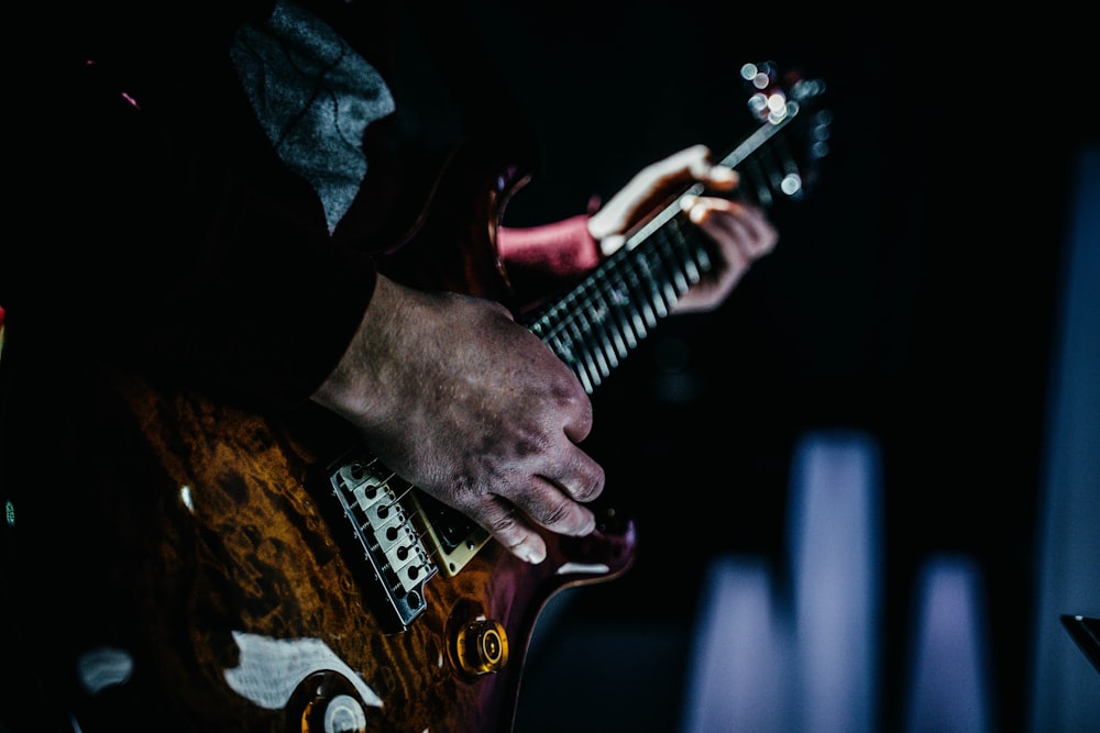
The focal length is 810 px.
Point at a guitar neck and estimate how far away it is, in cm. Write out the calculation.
Position in the image: (660, 262)
Edge pixels: (561, 358), (818, 90)
Size in pixels = √((818 - 561)² + (358 - 90)²) = 371 px
Physical size ≈ 26.8 cm
Depth = focal length · physical size / size in pixels = 810 · 26.8 / 371 = 58.5 cm
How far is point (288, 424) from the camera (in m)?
0.363
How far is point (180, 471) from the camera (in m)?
0.319
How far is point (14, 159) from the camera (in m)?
0.296
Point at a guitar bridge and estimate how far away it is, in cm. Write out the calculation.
Position in the image: (385, 536)
Edge pixels: (356, 453), (411, 620)
Size in pixels = √((411 - 356)² + (620 - 453)²) = 176 px
Physical size ≈ 8.2 cm
Depth = focal length · physical size / size in pixels = 810 · 8.2 / 176 = 37.7 cm
